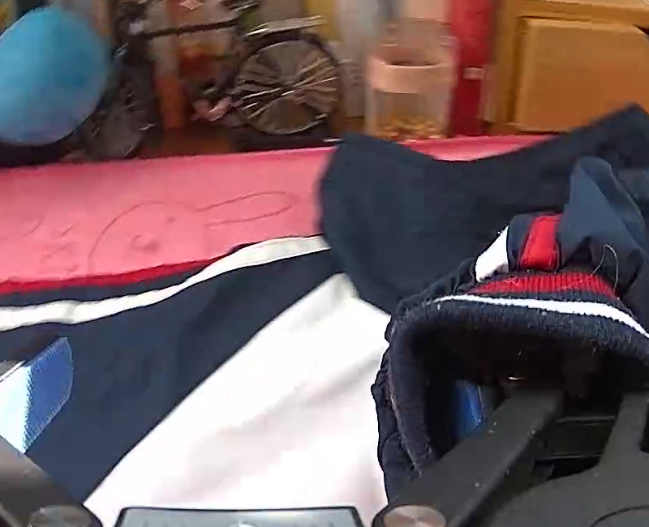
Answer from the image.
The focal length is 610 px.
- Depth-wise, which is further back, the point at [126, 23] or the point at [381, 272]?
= point at [126, 23]
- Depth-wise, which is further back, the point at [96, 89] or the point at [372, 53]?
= point at [372, 53]
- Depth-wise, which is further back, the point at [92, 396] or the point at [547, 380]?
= point at [92, 396]
